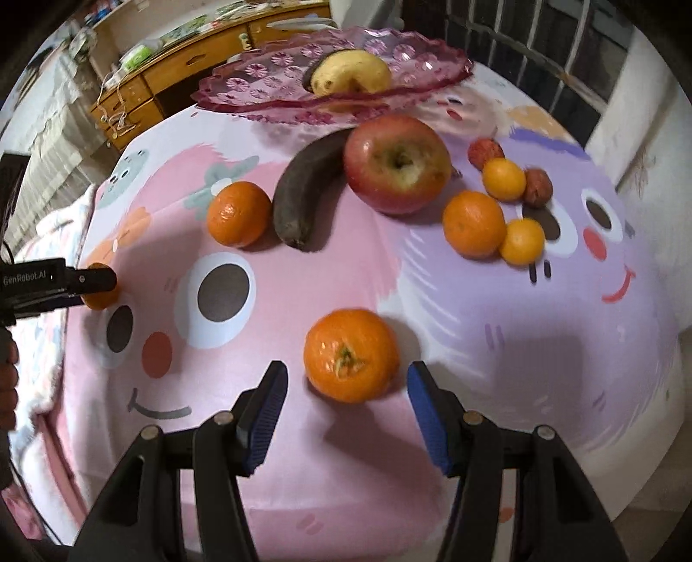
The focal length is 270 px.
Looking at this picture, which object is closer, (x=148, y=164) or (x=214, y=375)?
(x=214, y=375)

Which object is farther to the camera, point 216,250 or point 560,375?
point 216,250

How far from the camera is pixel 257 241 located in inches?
6.85

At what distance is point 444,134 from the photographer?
8.08 inches

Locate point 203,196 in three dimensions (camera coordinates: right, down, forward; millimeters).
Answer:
(-128, -90, 198)

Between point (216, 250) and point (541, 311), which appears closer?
point (541, 311)

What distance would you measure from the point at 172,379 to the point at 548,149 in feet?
1.365

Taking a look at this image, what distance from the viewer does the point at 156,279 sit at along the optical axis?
0.172 m

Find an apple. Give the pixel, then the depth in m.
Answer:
(398,163), 0.131 m

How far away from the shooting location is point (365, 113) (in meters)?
0.162

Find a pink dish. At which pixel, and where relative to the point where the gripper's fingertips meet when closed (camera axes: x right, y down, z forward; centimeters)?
(268,91), offset (-9.4, -28.0, 10.2)

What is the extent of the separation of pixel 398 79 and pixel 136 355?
0.379 m

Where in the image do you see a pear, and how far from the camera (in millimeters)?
(351,72), 170 millimeters

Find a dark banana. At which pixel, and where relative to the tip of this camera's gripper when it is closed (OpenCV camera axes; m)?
[307,188], offset (-0.027, -0.107, 0.029)

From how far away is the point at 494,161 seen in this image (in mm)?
156

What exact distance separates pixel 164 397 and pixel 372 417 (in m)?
0.138

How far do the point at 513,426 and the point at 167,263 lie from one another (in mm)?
269

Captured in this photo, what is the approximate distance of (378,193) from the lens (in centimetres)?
13.9

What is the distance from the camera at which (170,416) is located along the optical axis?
134mm

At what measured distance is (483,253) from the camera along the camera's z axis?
139 millimetres

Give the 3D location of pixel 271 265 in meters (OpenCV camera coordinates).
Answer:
(-0.049, -0.021, 0.166)
